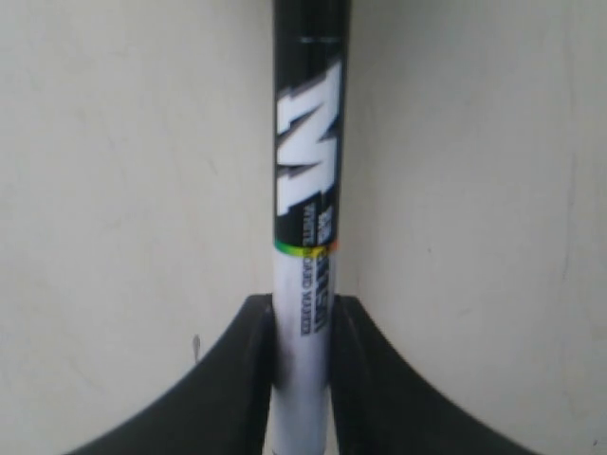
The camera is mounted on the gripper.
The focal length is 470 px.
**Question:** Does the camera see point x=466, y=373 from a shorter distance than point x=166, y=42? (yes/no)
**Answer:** no

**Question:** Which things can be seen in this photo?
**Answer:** whiteboard marker, black gripper fingers, pale surface

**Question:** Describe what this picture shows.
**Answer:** A black and white whiteboard marker is held upright in the frame between two black gripper fingers, in front of a pale, scuffed surface.

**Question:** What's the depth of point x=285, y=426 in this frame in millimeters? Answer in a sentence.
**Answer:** It's 110 mm away.

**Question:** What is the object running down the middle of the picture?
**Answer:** It is a whiteboard marker.

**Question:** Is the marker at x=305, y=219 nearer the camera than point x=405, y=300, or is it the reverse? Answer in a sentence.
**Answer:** The nearer one is the marker at x=305, y=219.

